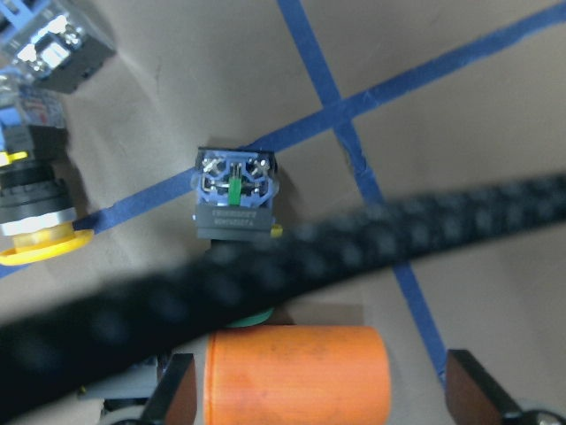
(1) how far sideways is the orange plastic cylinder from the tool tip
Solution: Left by 17 mm.
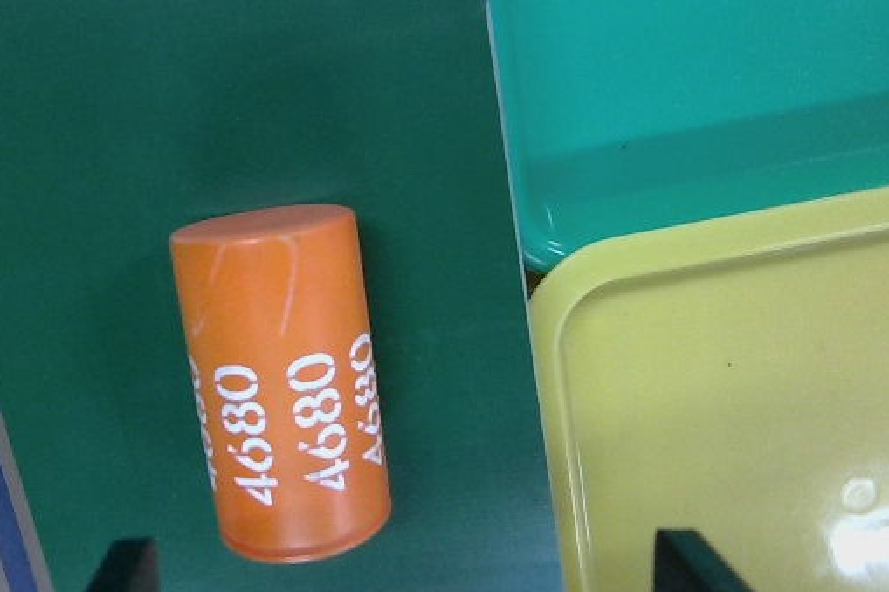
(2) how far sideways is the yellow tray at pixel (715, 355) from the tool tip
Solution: Right by 130 mm.
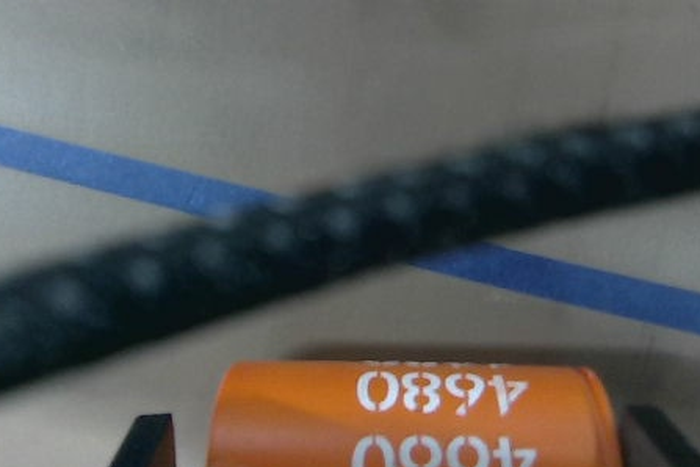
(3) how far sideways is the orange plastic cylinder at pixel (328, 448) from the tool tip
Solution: Left by 14 mm.
